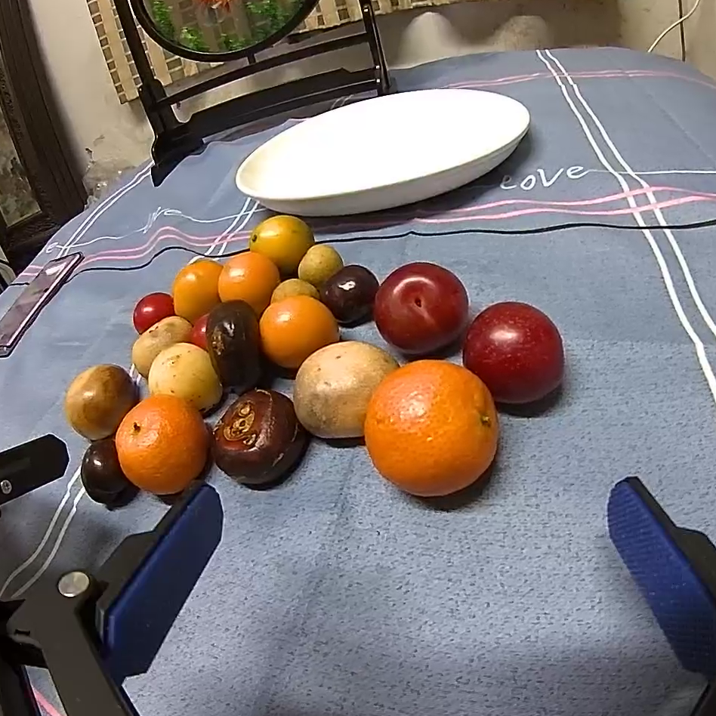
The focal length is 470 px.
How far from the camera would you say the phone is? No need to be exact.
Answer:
16 in.
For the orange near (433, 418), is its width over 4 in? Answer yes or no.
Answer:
No.
